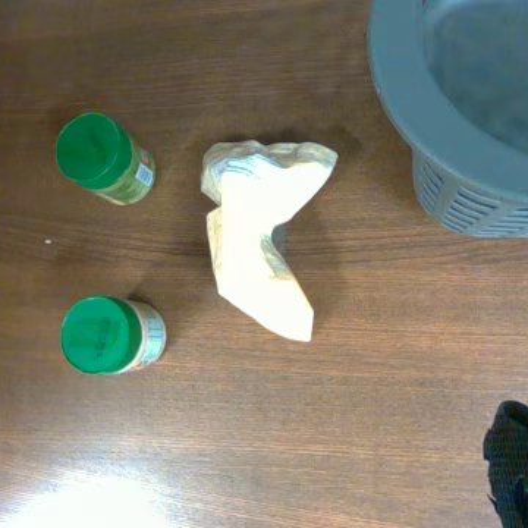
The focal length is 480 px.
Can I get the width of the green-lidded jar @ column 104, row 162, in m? 0.061
